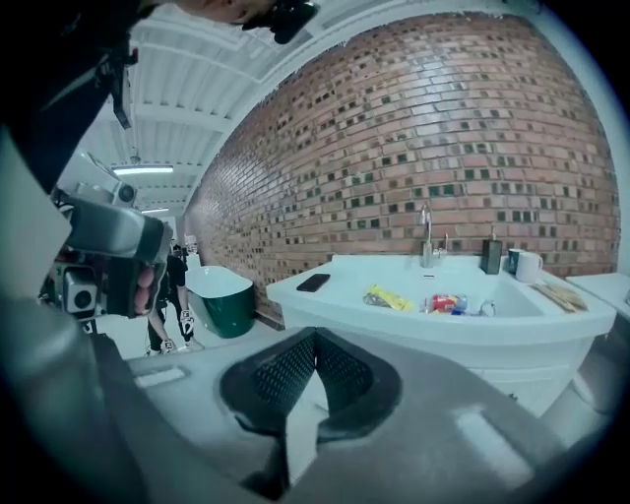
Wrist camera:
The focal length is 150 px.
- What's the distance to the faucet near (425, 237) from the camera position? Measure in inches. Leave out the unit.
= 20.8
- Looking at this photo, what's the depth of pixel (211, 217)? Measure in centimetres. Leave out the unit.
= 196.8
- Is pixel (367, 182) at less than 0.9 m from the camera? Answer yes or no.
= yes
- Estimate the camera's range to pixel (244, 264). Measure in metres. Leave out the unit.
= 1.496
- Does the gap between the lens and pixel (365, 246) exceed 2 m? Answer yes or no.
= no
